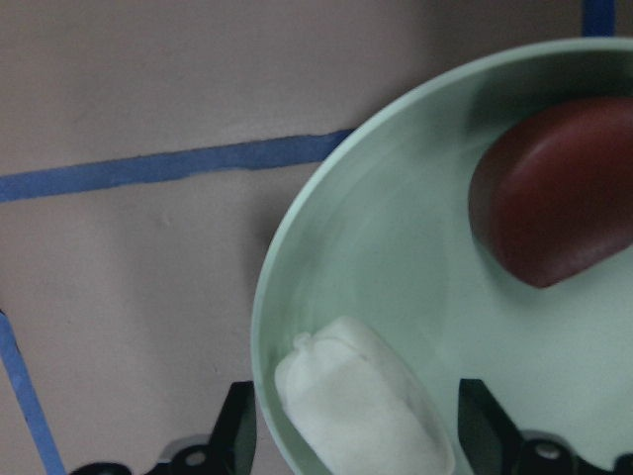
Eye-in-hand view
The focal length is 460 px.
### Give the depth of the spot at (299, 172) relative to the camera.
Around 0.165 m

### The spot at (340, 105) to the spot at (299, 172), how far?
Around 0.027 m

### The spot at (148, 106): more than 0.3 m from the lens or not? True or false?
False

